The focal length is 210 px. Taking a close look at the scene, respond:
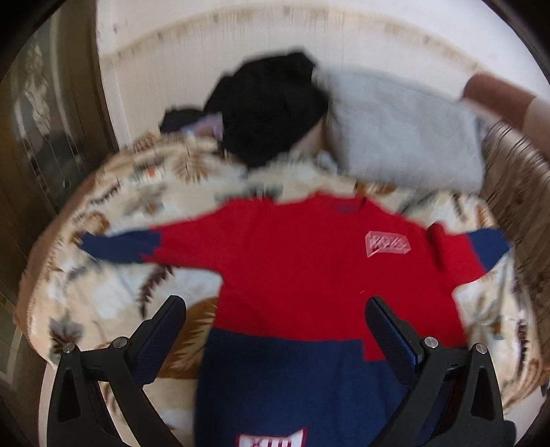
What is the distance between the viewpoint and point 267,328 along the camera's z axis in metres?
0.244

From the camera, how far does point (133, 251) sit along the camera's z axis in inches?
12.34

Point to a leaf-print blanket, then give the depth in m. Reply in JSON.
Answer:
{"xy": [113, 295], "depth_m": 0.264}

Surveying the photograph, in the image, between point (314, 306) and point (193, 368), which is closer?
point (193, 368)

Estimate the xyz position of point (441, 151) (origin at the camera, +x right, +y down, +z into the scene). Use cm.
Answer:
(47.9, -24.4, 42.2)

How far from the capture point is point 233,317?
256mm

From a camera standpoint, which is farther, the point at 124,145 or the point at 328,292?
the point at 124,145

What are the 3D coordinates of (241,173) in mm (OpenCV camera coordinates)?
(-84, -164, 526)

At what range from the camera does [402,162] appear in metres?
0.434

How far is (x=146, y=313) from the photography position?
0.254 m

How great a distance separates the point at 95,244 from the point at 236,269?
0.994 feet

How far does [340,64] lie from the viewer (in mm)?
611

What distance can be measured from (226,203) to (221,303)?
7.85 inches

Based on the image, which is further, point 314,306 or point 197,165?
point 197,165

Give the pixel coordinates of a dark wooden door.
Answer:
[45,130]

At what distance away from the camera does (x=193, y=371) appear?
0.675 feet

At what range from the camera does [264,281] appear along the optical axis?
11.65 inches

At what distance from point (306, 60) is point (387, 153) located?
0.466 meters

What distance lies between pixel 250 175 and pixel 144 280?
1.150 feet
